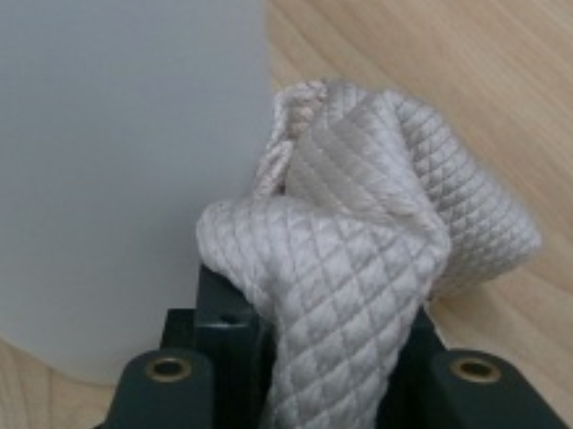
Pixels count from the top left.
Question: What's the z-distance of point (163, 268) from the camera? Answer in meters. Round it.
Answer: 0.10m

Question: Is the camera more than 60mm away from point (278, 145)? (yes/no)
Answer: Yes

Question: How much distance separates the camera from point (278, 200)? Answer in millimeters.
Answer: 84mm

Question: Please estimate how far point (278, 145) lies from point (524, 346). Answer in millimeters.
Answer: 86mm

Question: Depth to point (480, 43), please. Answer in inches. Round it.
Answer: 8in

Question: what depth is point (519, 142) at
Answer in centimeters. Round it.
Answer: 18cm

